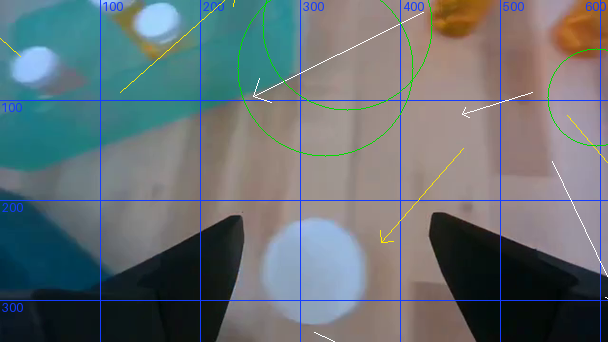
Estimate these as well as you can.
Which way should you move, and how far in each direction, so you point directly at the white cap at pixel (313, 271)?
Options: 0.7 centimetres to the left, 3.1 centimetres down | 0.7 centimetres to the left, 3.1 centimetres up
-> 0.7 centimetres to the left, 3.1 centimetres down
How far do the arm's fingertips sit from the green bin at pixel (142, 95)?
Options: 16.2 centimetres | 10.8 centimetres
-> 16.2 centimetres
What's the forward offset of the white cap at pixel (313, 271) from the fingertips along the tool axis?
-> 1.6 centimetres.
